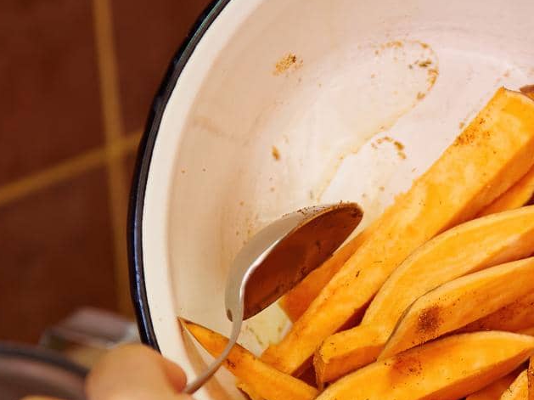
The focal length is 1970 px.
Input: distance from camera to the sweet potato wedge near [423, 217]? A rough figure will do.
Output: Approx. 61 centimetres
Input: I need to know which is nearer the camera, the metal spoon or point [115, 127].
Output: The metal spoon
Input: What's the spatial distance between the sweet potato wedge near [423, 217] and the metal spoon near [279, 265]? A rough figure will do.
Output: Approx. 5 centimetres
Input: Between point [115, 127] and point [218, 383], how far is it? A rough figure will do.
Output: Approx. 33 centimetres
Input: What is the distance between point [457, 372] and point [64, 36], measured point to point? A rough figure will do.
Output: Approx. 35 centimetres
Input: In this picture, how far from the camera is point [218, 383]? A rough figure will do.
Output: Approx. 60 centimetres
